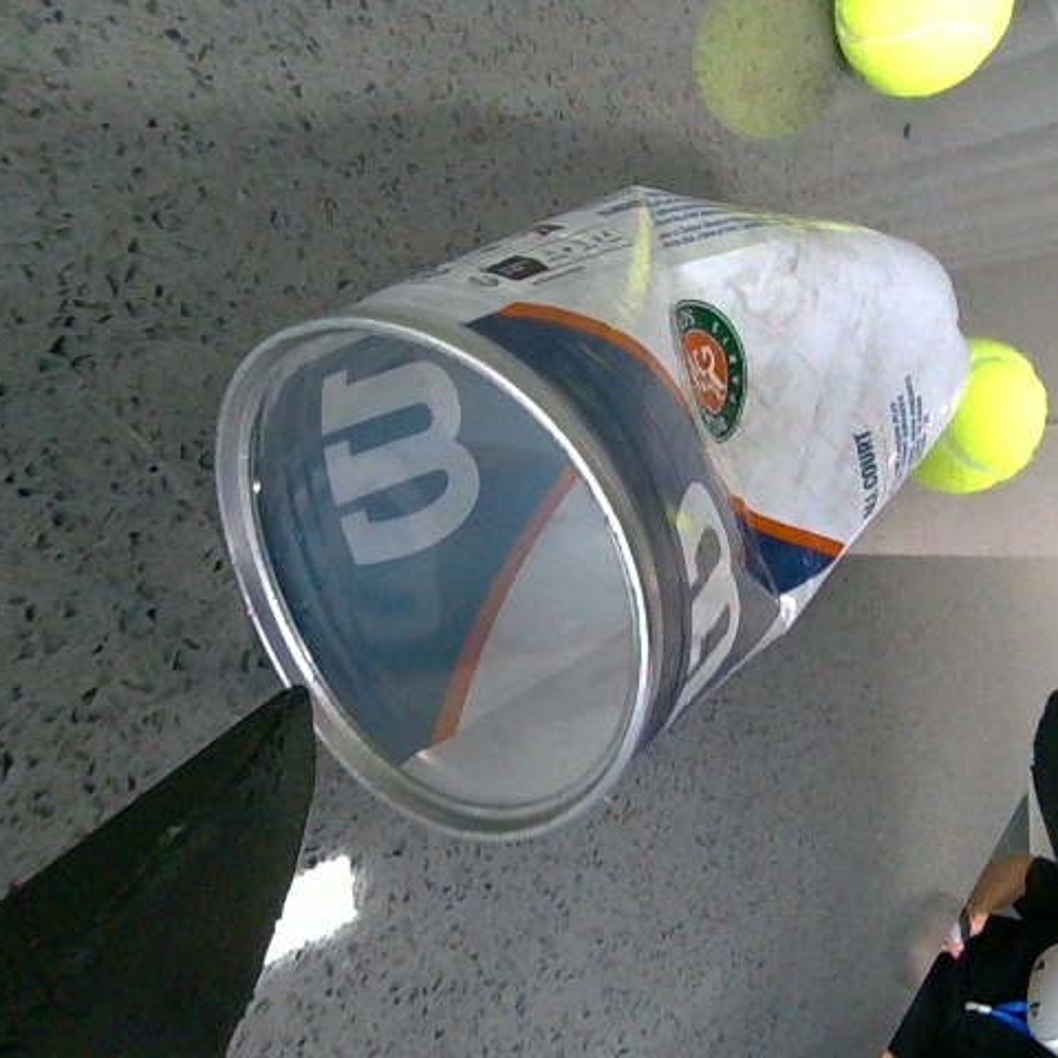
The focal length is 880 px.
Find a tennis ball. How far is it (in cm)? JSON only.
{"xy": [911, 45], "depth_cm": 32.8}
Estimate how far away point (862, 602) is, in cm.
38.3
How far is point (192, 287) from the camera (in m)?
0.13
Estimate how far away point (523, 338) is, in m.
0.11
